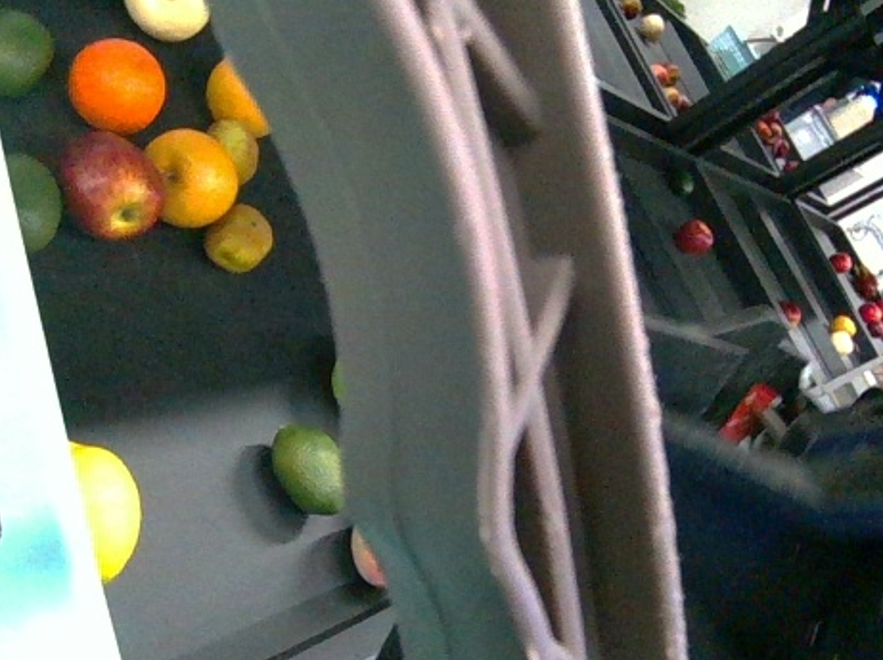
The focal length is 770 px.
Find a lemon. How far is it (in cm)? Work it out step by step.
Pixel: (106, 481)
Endpoints: (99, 448), (126, 563)
Size in pixels = √((126 − 99)² + (563 − 448)²) = 118 px
Real size ≈ 7.2 cm
Distance = focal length × real size ÷ size in pixels = 770 × 7.2 ÷ 118 = 47.0 cm
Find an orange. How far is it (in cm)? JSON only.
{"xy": [117, 81], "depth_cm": 61.3}
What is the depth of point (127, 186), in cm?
56.3
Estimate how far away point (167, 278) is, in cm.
63.1
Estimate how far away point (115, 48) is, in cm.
62.1
